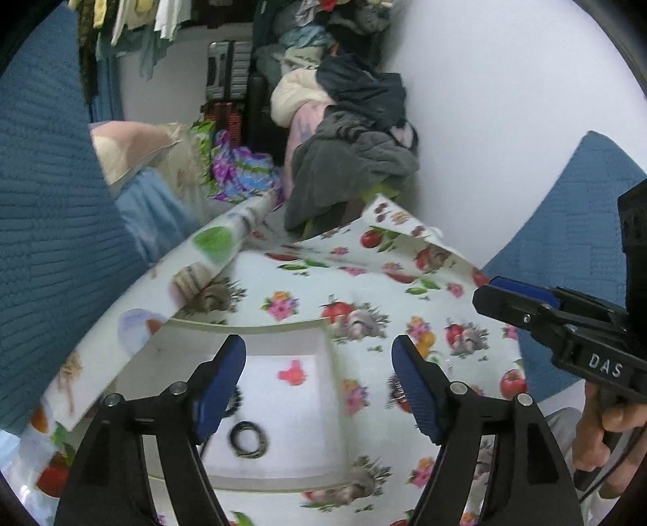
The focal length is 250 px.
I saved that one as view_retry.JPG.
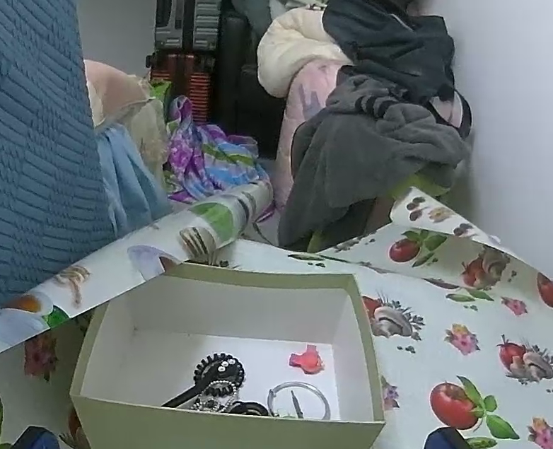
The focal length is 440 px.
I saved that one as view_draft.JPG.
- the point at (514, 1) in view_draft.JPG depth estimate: 93 centimeters
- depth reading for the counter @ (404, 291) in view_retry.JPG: 46 centimeters
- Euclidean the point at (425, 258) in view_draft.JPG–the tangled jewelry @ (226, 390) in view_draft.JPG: 57 centimeters
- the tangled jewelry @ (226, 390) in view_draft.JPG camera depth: 42 centimeters
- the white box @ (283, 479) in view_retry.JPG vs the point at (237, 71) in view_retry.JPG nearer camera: The white box @ (283, 479) in view_retry.JPG
